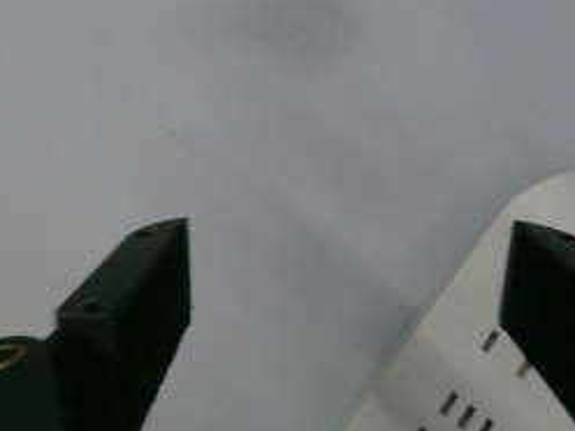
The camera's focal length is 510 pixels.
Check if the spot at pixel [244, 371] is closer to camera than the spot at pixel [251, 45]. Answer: Yep.
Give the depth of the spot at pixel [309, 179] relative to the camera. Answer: 21.4 cm.
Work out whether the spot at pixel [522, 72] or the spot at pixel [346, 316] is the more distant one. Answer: The spot at pixel [522, 72].
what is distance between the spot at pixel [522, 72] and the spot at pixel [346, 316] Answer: 13.9 cm.
